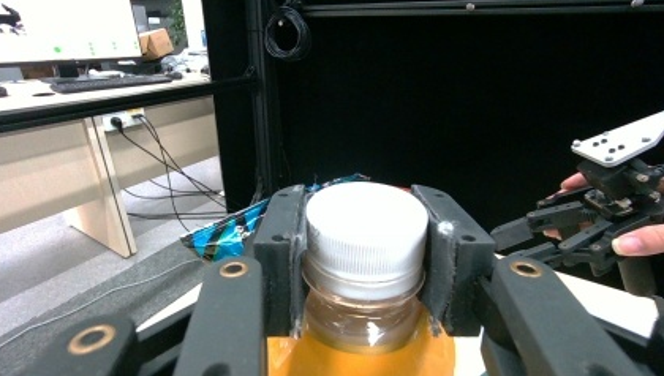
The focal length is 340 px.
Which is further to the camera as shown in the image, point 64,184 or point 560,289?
point 64,184

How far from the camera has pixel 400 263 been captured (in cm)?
7.6

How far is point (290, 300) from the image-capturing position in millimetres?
77

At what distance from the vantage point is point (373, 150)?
1288 millimetres

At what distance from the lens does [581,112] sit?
36.99 inches

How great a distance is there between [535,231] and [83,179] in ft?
5.123

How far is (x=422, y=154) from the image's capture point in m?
1.197

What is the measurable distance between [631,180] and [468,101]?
0.855m

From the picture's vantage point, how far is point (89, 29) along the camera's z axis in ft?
4.942

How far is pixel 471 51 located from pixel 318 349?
44.35 inches

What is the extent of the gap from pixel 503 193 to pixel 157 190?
1947 millimetres

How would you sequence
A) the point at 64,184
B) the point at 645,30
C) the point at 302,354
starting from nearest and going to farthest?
the point at 302,354, the point at 645,30, the point at 64,184

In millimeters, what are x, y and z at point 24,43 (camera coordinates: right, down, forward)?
(-1217, -573, 1344)

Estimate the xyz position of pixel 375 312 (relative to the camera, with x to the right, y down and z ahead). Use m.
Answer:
(0.010, 0.029, 0.079)

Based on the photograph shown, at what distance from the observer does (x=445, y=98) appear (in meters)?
1.102

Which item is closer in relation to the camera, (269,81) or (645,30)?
(645,30)

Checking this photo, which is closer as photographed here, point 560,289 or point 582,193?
point 560,289

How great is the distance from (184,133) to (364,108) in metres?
0.923

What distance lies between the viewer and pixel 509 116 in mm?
1028

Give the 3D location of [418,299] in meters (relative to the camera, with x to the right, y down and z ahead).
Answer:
(0.022, 0.028, 0.087)

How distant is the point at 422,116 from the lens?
115.3 centimetres

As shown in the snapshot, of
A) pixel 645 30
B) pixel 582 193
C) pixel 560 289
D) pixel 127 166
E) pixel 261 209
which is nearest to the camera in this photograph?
pixel 560 289

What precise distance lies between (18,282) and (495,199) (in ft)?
6.289
